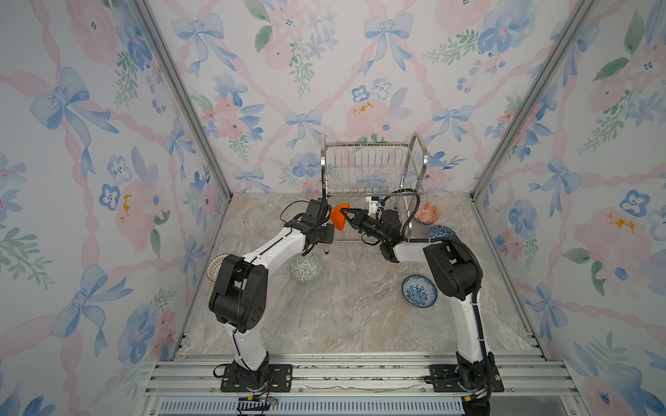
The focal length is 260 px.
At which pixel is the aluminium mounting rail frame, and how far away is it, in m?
(319, 389), 0.743 m
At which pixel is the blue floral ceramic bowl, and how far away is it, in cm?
(418, 291), 91.5 cm
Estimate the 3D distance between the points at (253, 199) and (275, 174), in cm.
15.9
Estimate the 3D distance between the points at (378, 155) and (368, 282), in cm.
55.0
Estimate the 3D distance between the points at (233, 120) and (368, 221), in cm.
63.2
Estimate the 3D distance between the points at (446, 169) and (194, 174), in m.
1.05
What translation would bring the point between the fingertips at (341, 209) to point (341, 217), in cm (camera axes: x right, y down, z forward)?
0.1, 2.9, -1.2
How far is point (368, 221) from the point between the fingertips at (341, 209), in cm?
12.0
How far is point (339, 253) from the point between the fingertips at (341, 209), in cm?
18.9
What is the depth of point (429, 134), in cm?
101.9
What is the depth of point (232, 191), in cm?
124.8
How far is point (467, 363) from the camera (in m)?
0.66
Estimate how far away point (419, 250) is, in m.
0.69
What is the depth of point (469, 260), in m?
0.61
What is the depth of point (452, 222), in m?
1.12
